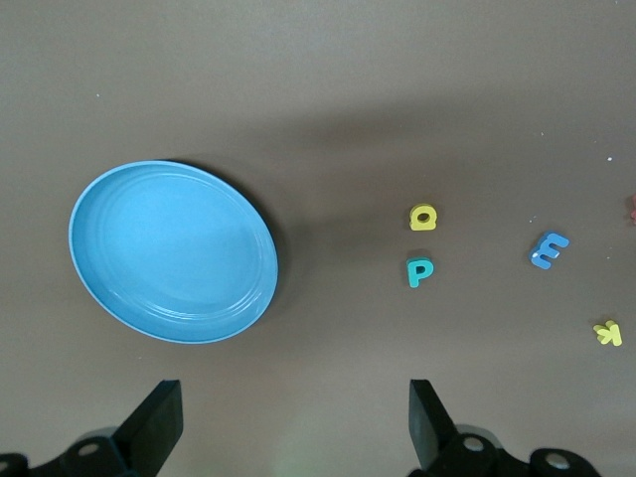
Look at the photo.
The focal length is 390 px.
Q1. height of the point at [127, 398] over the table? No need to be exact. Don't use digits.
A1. Zero centimetres

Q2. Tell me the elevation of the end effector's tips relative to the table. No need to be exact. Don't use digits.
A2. Twenty-two centimetres

